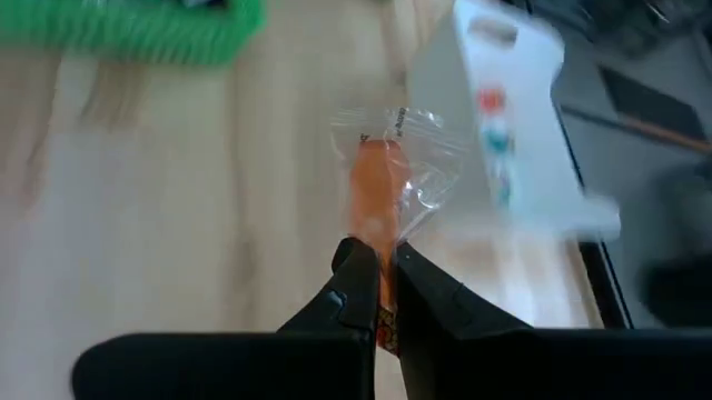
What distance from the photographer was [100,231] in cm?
18.9

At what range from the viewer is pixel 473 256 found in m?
0.309

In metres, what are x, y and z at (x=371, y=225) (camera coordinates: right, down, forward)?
(0.005, 0.008, 0.102)

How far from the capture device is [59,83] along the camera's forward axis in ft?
0.662

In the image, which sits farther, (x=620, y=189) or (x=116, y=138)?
(x=620, y=189)

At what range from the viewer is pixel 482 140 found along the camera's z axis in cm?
23.3

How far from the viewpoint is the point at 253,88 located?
260mm

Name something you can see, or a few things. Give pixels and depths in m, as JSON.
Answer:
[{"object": "orange candy", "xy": [373, 200], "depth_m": 0.105}]

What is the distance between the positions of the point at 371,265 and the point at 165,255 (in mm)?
158

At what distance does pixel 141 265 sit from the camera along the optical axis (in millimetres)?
194

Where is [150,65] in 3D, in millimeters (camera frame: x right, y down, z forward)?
(-129, -84, 230)

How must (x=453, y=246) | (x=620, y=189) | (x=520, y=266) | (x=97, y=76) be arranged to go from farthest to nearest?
(x=620, y=189) → (x=520, y=266) → (x=453, y=246) → (x=97, y=76)

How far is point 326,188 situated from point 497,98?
22.6 centimetres

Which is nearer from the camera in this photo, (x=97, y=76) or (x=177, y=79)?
(x=97, y=76)

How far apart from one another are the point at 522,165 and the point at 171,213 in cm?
30.8

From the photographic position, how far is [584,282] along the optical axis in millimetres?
370

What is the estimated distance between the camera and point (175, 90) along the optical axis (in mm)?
232

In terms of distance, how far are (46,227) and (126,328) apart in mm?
64
